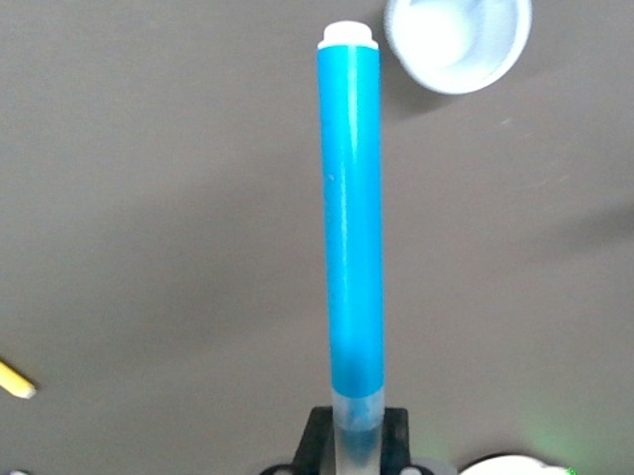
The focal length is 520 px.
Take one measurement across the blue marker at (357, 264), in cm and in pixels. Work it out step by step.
Physical size ≈ 1.4 cm
Opposite edges: (326, 265), (381, 264)
Size in pixels = √((381 − 326)² + (265 − 264)²) = 55 px
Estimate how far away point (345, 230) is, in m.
0.131
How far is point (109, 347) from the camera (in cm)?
53.8
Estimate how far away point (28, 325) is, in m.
0.516
